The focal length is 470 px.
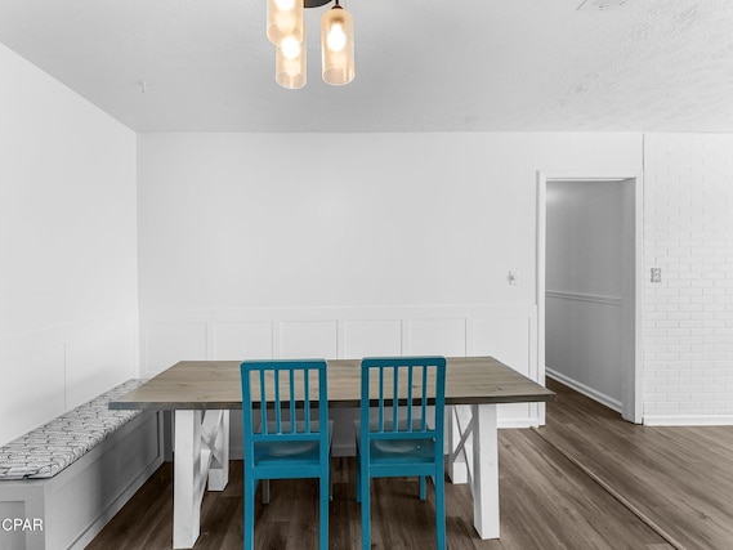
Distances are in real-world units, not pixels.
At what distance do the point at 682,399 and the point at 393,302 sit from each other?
261 centimetres

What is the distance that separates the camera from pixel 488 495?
233 centimetres

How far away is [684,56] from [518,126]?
1.38 meters

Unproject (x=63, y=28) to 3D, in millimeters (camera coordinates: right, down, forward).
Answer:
(-1397, -1136, 2133)

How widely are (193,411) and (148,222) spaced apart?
82.3 inches

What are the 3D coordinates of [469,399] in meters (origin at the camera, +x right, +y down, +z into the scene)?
(0.48, 0.58, 2.17)

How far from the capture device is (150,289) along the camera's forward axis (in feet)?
12.5

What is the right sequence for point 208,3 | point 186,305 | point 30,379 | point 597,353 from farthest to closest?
point 597,353
point 186,305
point 30,379
point 208,3

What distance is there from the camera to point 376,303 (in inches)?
154

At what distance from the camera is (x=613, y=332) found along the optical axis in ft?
14.2

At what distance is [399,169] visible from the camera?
391 centimetres

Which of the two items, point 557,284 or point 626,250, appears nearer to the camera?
point 626,250

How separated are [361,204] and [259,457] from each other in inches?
90.8

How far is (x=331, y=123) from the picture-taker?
3585 millimetres

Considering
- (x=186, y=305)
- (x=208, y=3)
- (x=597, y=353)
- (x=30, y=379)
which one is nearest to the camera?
(x=208, y=3)

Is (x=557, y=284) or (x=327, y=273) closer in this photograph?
(x=327, y=273)

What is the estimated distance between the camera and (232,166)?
383 centimetres

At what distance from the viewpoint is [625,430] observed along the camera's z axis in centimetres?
385

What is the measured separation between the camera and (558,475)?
303 cm

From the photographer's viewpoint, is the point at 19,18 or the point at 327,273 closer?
the point at 19,18

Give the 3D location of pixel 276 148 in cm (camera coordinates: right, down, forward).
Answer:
(-75, -104, 384)

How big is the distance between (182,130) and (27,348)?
6.77 feet

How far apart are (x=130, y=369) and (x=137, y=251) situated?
940 mm
